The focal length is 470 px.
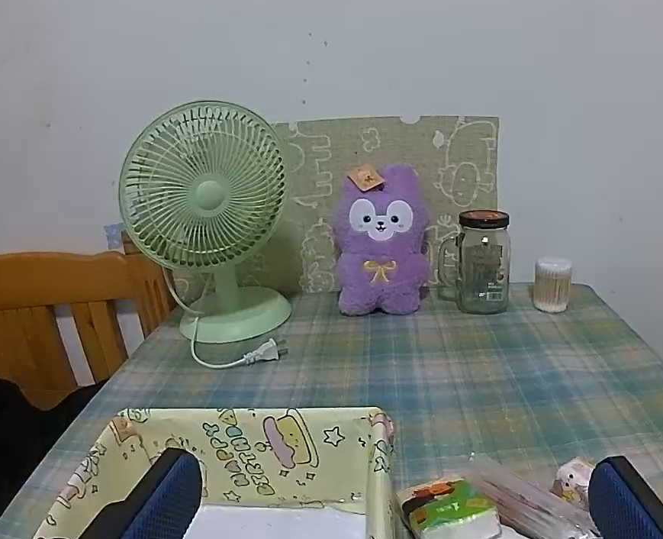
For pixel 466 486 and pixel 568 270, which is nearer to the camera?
pixel 466 486

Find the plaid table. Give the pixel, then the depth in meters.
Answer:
(464, 366), 0.514 meters

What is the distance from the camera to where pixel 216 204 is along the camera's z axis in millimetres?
537

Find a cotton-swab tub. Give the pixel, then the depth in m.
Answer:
(551, 285), 0.617 m

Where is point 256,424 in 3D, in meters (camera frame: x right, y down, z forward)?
(-0.052, 0.102, 0.299)

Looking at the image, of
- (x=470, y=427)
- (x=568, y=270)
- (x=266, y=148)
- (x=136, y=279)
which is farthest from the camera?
(x=136, y=279)

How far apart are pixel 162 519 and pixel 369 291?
578 millimetres

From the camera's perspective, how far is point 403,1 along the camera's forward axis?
0.630 metres

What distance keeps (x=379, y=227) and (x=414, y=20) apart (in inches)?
12.89

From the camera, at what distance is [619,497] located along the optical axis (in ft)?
0.257

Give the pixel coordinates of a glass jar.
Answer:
(483, 261)

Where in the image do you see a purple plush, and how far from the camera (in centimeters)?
(383, 243), 64.9 centimeters

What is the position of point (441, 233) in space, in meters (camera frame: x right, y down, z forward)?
(0.174, -0.059, 0.735)

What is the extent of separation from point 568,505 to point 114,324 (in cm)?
81.0

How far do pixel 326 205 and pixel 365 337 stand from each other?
240 millimetres

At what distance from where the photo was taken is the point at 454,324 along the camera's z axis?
61.5cm

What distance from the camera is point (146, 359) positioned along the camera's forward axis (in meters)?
0.601

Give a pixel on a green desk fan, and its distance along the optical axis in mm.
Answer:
[204, 211], 537 mm

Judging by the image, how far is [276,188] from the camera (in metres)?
0.582

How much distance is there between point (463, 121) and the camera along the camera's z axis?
0.679 metres

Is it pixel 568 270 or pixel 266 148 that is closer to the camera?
pixel 266 148

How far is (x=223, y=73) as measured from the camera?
68.9cm
